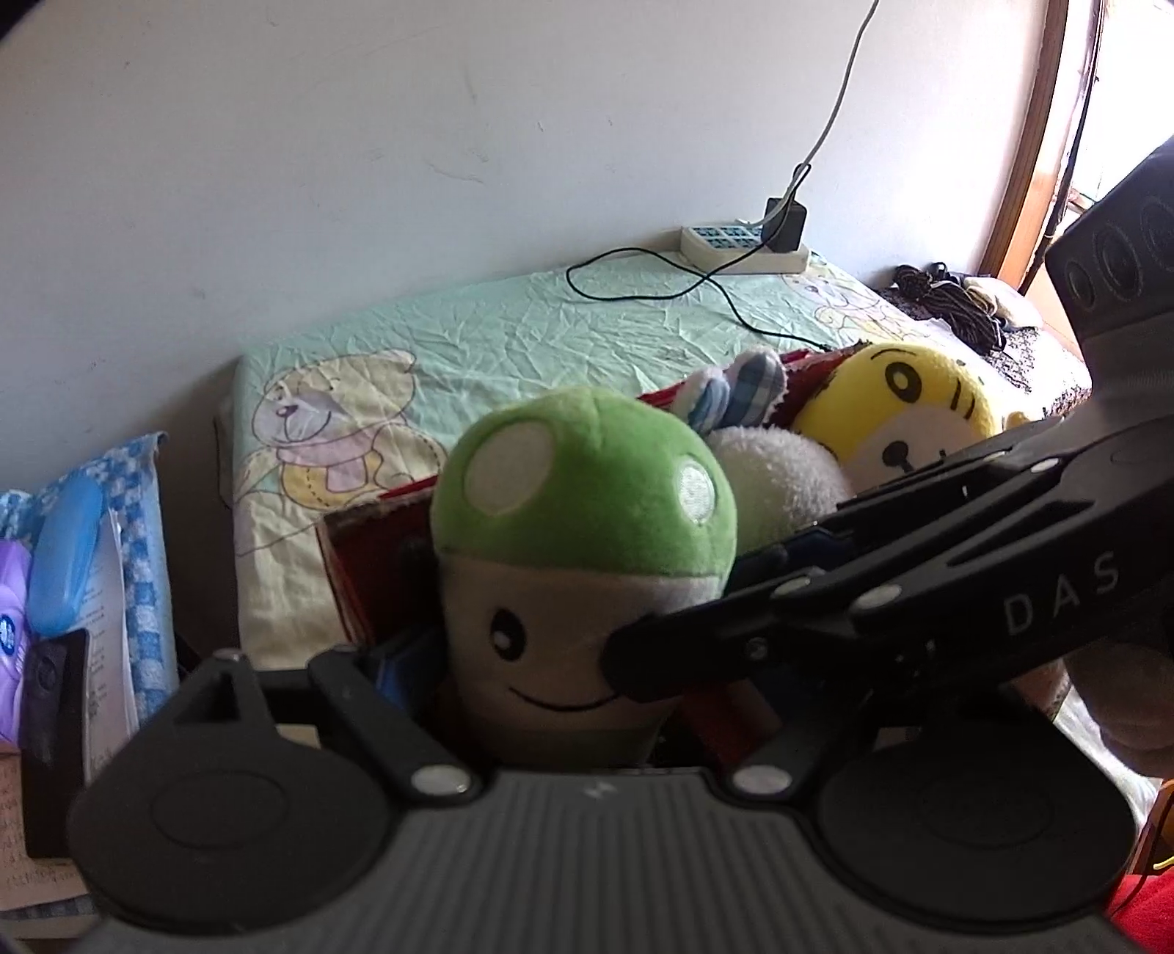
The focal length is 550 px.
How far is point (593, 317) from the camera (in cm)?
51.9
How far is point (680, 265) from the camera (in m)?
0.582
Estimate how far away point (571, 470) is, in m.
0.120
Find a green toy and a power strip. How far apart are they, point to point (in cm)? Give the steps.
Green toy: at (580, 511), depth ≈ 11.8 cm
Power strip: at (706, 246), depth ≈ 61.3 cm
Difference across the image ≈ 32.5 cm
Depth difference = 61.3 - 11.8 = 49.5 cm
Total distance = √(difference across the image² + depth difference²) = √(32.5² + 49.5²) = 59.2 cm
